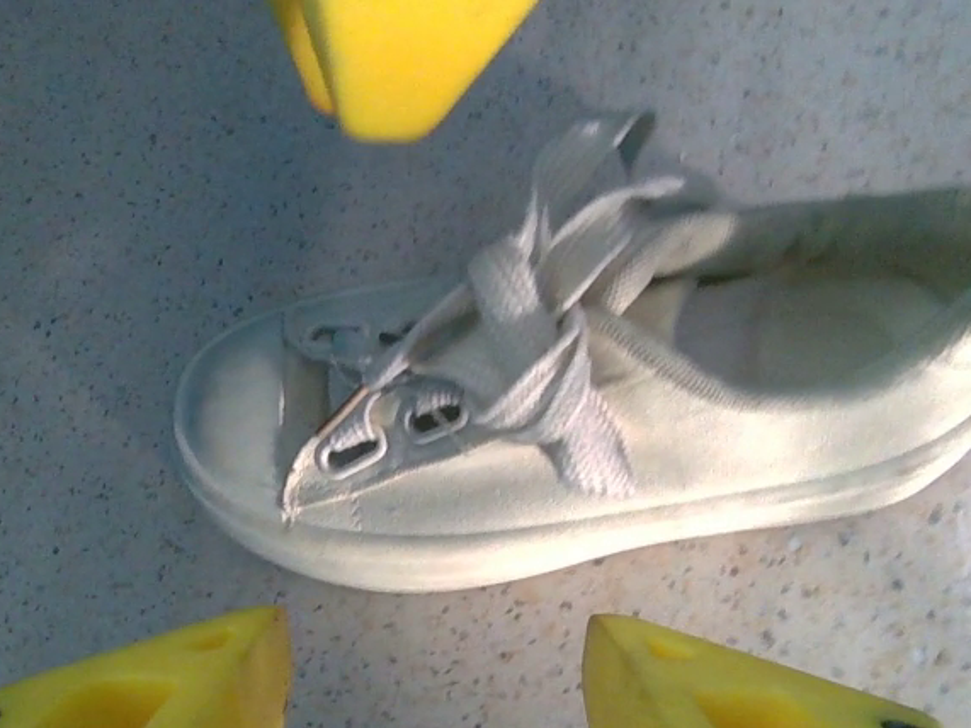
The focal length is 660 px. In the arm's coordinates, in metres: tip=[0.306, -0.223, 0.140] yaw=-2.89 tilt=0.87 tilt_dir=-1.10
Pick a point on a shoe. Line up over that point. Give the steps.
Shoe: at (655, 366)
Going straight down, the gripper lands at: (538, 657)
Offset right in the picture ≈ 0.038 m
Offset up in the picture ≈ 0.058 m
Picture right, in the arm's axes = (cos(yaw), sin(yaw)) = (cos(-2.89), sin(-2.89)) = (-0.969, -0.249)
Picture up, in the arm's axes = (-sin(yaw), cos(yaw)) = (0.249, -0.969)
Move = offset right * picture right + offset up * picture up = 0.038 * (-0.969, -0.249) + 0.058 * (0.249, -0.969) = (-0.022, -0.066) m
Goal = tip + move = (0.306, -0.223) + (-0.022, -0.066) = (0.284, -0.289) m
Distance to move = sqrt((-0.022)^2 + (-0.066)^2) = 0.070 m
Lined up before the move (within 0.02 m)? 0.070 >= 0.02, so no
